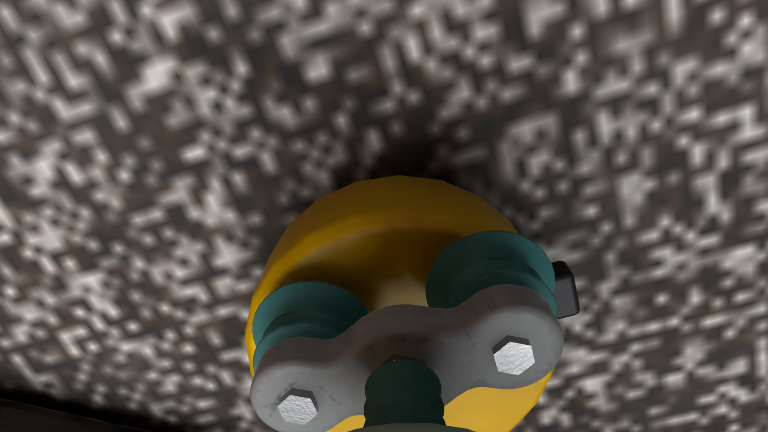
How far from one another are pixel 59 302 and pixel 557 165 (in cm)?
18.5

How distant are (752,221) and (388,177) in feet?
0.416

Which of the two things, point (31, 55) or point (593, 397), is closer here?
point (31, 55)

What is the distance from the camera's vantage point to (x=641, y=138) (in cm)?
16.0

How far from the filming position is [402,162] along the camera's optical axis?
0.164 meters

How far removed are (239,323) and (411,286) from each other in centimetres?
8.4

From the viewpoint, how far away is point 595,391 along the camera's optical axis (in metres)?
0.203

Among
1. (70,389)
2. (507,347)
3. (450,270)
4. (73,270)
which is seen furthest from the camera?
(70,389)

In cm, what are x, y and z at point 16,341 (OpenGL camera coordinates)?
(-14.2, -4.9, -19.4)

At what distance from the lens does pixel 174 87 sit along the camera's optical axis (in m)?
0.154

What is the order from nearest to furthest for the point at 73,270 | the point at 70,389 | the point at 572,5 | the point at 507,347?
the point at 507,347 < the point at 572,5 < the point at 73,270 < the point at 70,389

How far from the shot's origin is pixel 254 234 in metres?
0.175

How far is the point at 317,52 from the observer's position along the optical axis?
150 millimetres

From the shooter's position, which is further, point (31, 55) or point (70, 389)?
point (70, 389)

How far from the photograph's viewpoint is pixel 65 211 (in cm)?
17.1

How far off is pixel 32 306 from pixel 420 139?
6.17 inches

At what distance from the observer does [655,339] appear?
193mm

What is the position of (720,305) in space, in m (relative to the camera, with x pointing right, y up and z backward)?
(0.125, -0.033, -0.186)

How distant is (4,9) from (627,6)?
0.180 meters

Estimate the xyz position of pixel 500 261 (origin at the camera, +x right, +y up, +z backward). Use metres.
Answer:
(0.027, -0.011, -0.116)

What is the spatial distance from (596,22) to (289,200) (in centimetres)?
10.9

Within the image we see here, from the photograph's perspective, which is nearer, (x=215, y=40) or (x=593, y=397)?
(x=215, y=40)

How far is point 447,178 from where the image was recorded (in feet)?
0.545
